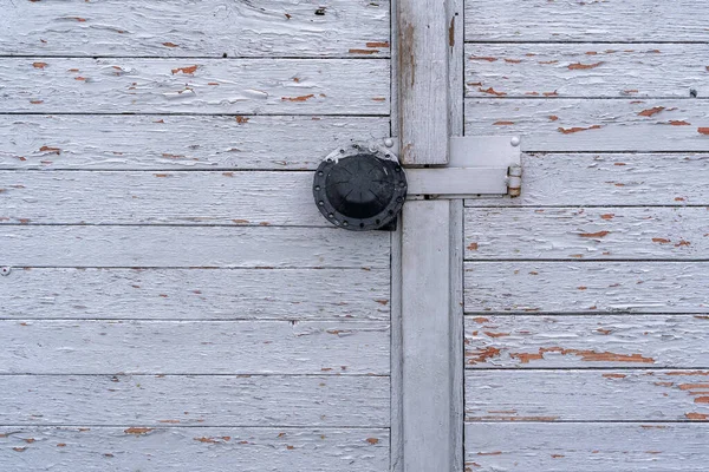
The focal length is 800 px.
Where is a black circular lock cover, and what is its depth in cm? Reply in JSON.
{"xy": [359, 191], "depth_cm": 127.3}
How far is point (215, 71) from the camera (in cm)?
131.7
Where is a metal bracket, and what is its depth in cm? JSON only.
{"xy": [470, 169], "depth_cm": 131.3}
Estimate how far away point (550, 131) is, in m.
1.323
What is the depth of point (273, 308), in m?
1.339
